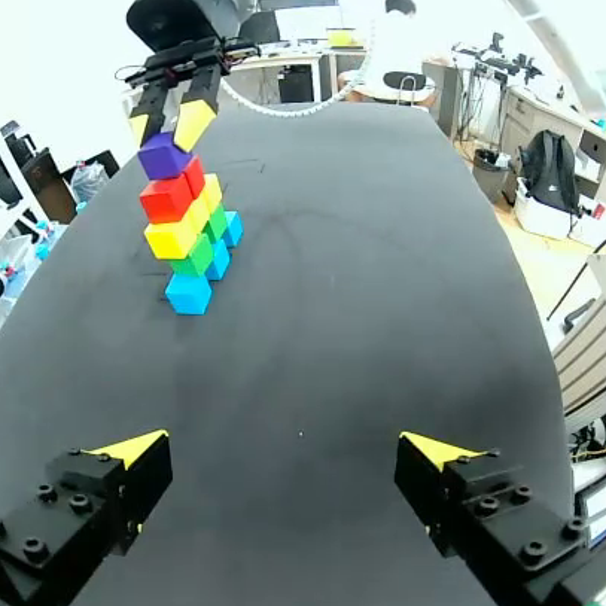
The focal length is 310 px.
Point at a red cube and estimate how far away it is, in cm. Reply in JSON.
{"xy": [167, 197], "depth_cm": 21.7}
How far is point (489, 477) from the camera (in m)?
0.057
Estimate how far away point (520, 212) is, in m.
1.371
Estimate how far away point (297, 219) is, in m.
0.362
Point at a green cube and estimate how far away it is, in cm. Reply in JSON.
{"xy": [197, 262], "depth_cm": 26.8}
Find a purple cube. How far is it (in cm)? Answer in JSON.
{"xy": [164, 160], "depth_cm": 20.6}
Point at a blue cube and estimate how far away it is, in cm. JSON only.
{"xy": [186, 292], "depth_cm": 27.0}
